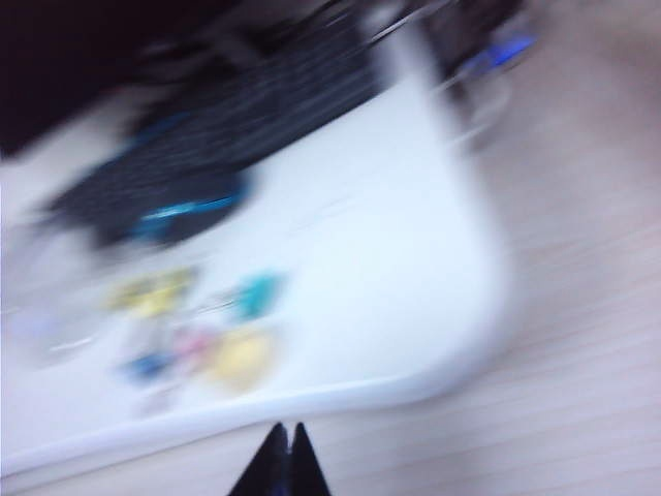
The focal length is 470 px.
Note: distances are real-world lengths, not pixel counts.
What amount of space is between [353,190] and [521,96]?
0.164 metres

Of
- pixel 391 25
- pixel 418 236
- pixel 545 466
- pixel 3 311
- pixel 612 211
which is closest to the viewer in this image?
pixel 545 466

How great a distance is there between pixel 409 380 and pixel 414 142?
0.155m

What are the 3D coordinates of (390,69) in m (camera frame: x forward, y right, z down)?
(0.366, 0.042, -0.137)

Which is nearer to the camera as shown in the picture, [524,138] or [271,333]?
[271,333]

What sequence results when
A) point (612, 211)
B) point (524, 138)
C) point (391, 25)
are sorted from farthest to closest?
point (391, 25)
point (524, 138)
point (612, 211)

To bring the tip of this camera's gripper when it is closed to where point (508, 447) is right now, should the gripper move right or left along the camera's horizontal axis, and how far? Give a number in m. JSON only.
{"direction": "right", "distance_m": 0.080}

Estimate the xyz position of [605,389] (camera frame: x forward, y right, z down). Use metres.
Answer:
(0.191, 0.109, 0.058)

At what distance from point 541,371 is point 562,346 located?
1.5cm

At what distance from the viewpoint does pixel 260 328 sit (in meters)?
0.234

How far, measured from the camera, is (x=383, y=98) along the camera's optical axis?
0.341 metres

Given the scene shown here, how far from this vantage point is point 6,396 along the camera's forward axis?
344 millimetres

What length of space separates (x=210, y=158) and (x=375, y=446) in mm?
261

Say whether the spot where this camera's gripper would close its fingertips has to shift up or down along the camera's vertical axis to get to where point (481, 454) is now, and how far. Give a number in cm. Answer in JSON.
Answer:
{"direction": "down", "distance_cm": 5.1}

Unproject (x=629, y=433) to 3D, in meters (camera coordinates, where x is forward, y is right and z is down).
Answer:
(0.176, 0.109, 0.070)

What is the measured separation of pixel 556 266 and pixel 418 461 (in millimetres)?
118

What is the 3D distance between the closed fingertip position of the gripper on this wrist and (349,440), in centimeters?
15.5

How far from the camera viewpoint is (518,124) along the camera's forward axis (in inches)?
13.01

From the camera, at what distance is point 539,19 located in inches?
15.11

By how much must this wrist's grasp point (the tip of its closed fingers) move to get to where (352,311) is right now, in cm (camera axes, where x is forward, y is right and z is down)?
(11.5, 1.6, -0.8)

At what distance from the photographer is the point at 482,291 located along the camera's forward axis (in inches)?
7.12

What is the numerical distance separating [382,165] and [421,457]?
159mm

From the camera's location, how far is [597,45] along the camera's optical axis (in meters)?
0.333

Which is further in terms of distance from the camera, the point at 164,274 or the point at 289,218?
the point at 164,274

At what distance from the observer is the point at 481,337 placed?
173 millimetres

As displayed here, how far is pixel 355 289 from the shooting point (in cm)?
21.9

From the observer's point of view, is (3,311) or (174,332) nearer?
(174,332)
